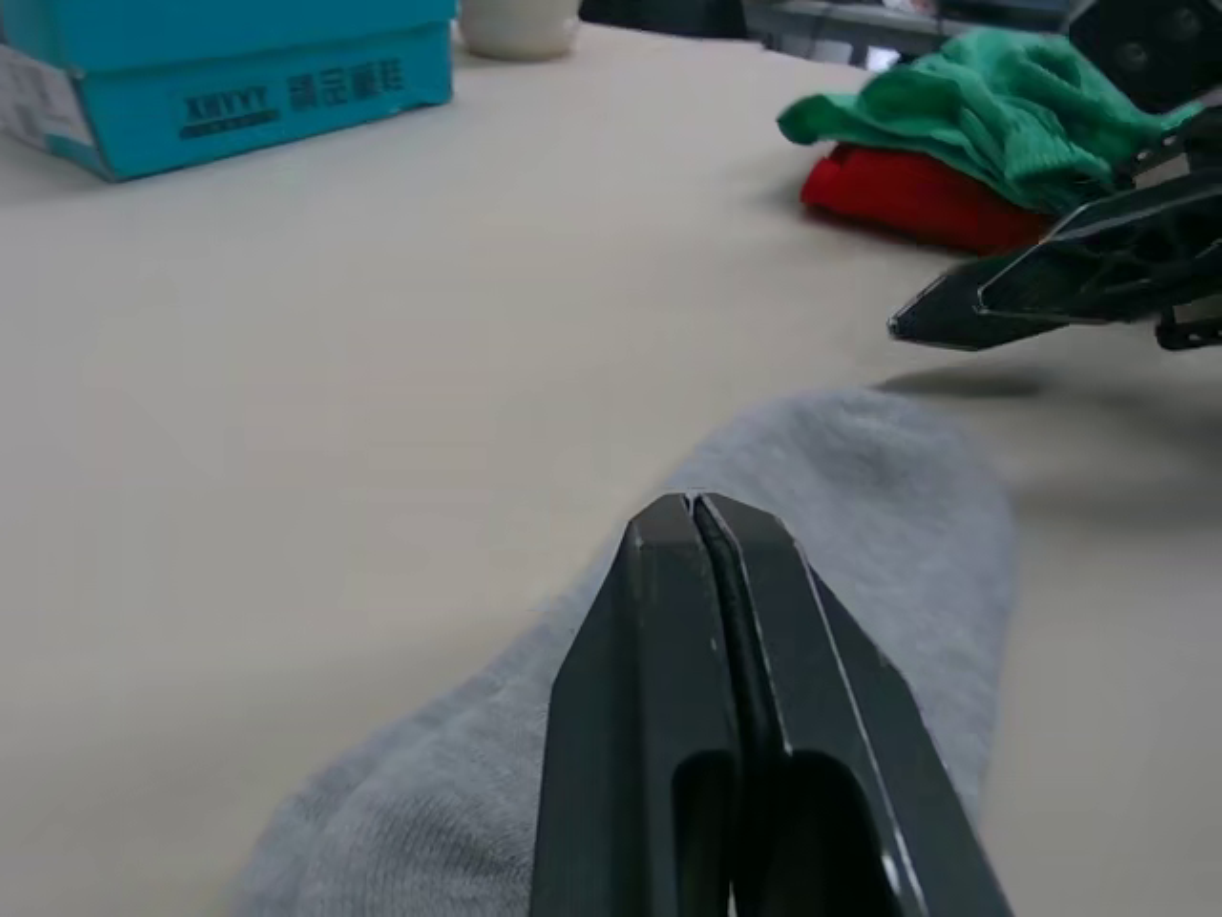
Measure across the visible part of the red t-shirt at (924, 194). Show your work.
Actual size ≈ 3.3 cm
Endpoints: (914, 238), (933, 160)
Size in pixels = √((933 − 914)² + (238 − 160)²) = 80 px
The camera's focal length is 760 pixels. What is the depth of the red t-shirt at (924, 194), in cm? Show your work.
Depth = focal length × actual size ÷ size in pixels = 760 × 3.3 ÷ 80 = 31.4 cm
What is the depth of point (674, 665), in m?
0.061
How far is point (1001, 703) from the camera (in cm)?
13.6
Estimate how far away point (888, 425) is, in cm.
18.2
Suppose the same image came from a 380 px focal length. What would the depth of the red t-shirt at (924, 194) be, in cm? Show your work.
Depth = focal length × actual size ÷ size in pixels = 380 × 3.3 ÷ 80 = 15.7 cm
